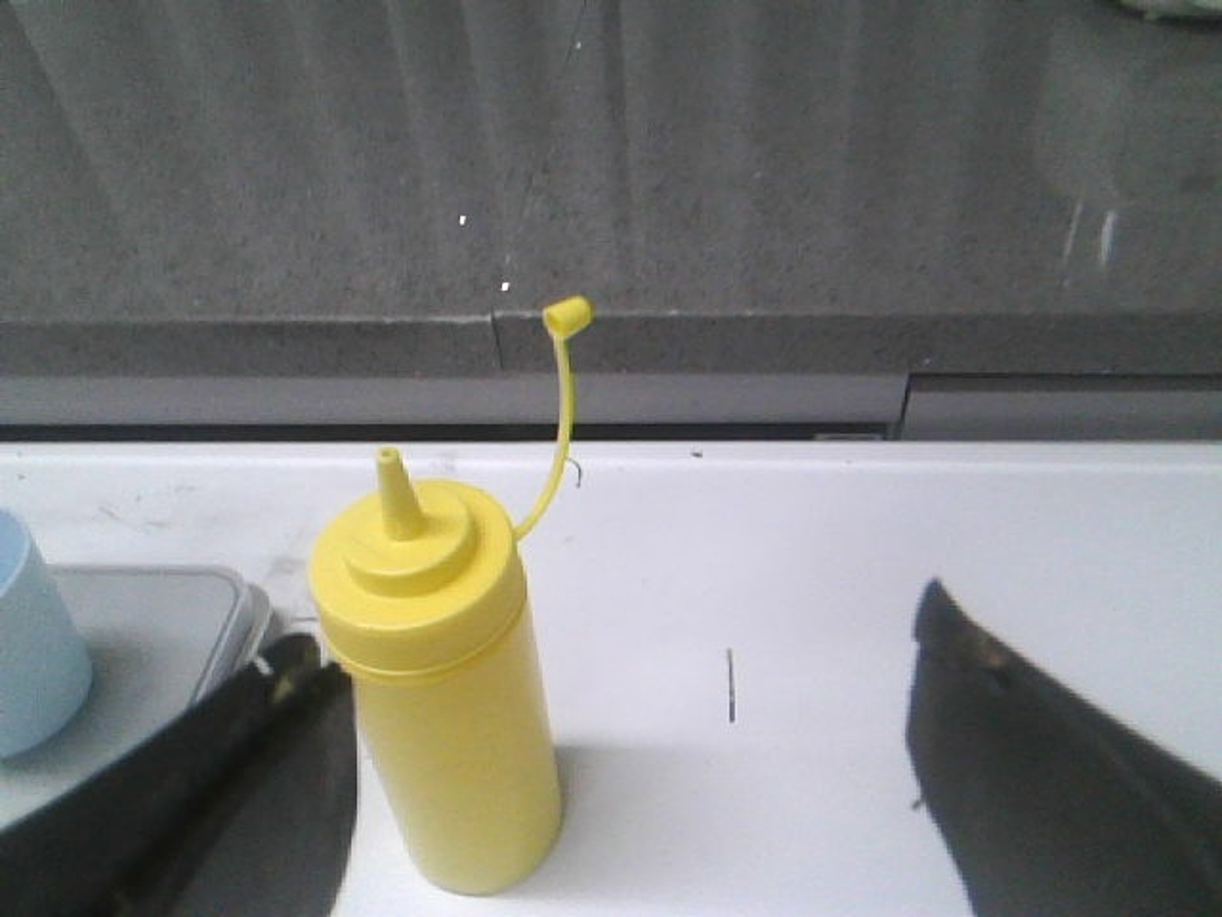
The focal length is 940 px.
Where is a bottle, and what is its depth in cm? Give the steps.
Location: (417, 577)
Edges: (313, 583), (526, 596)
Span in pixels = sqrt((526 - 313)^2 + (596 - 583)^2) = 213 px
Real span: about 6.1 cm
Distance from the camera = focal length * real span / span in pixels = 940 * 6.1 / 213 = 26.9 cm
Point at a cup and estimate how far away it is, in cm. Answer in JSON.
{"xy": [44, 658], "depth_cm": 34.6}
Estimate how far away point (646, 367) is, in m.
0.510
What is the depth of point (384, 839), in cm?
37.6
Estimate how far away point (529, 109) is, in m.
0.709
